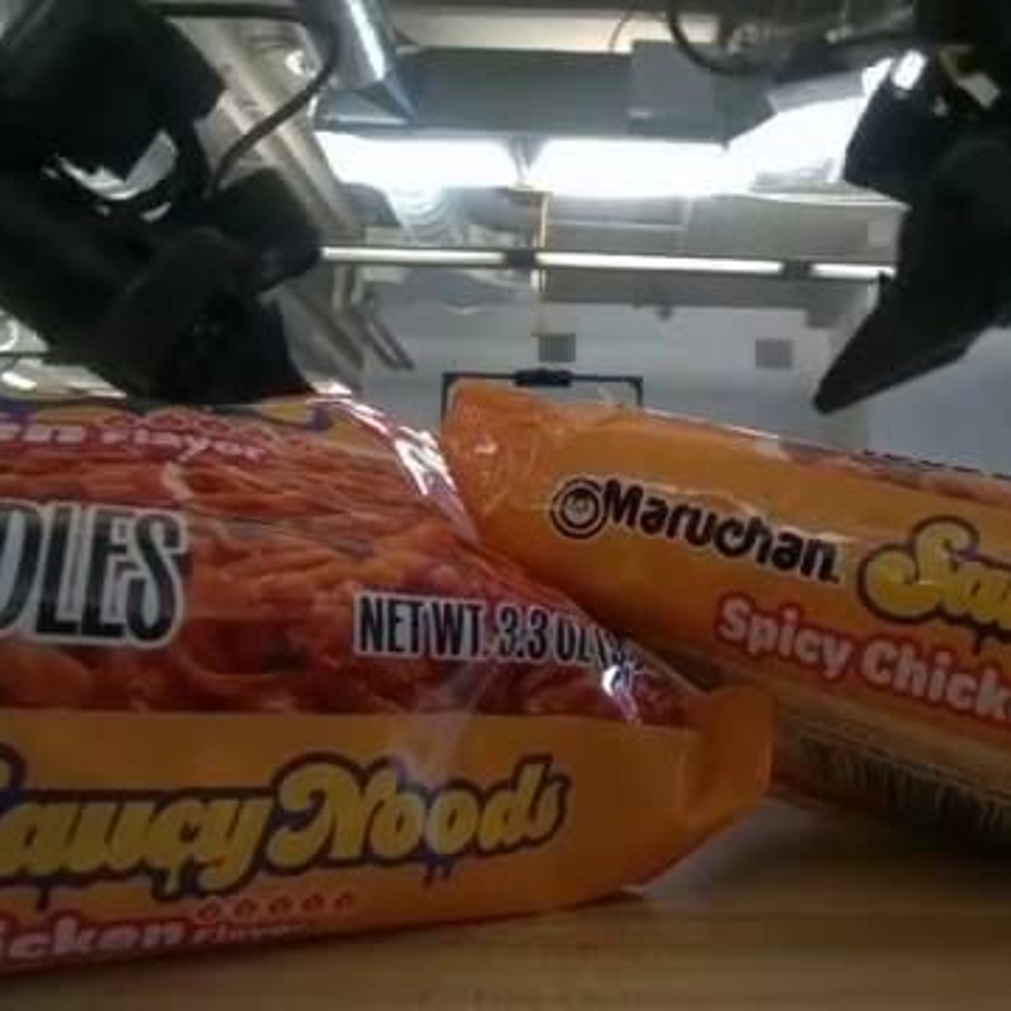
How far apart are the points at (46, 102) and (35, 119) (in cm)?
1.0
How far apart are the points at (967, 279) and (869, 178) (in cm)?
10.1
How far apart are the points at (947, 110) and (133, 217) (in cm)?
33.4
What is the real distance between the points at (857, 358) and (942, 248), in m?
0.056
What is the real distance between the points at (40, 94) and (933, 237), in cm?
34.9
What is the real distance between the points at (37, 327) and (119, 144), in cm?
8.1
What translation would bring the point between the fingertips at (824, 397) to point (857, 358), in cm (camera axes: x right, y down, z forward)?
0.8, -1.4, -2.9
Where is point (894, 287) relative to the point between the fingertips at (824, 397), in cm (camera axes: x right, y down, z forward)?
2.1, -4.1, -3.9
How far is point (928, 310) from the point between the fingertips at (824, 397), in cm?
6.1
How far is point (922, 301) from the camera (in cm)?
38.8
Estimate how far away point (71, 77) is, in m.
0.349
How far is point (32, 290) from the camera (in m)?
0.351
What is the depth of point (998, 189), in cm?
32.7
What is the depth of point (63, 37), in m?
0.348
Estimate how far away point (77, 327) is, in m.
0.357
